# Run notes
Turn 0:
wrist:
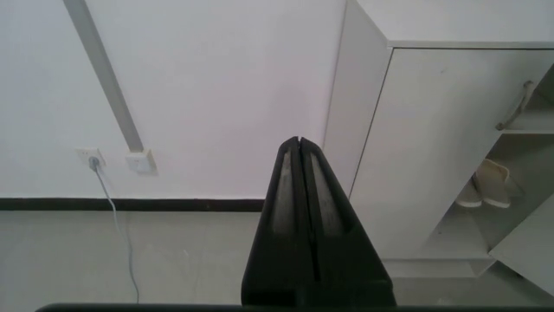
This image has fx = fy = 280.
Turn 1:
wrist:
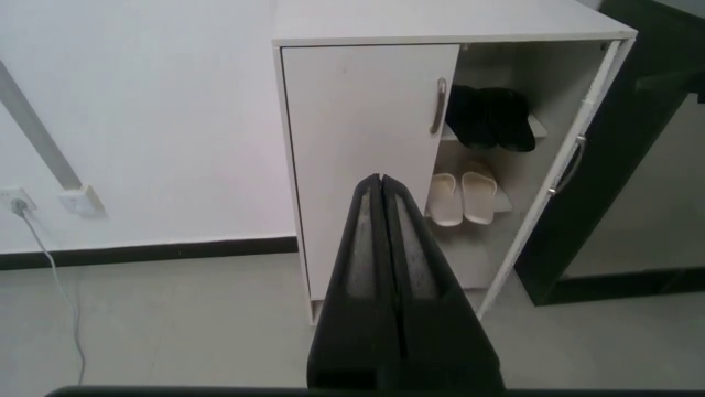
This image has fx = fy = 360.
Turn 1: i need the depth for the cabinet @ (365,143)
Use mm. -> 661 mm
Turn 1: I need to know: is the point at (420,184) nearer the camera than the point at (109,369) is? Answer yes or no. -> yes
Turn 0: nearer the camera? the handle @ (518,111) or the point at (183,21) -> the handle @ (518,111)
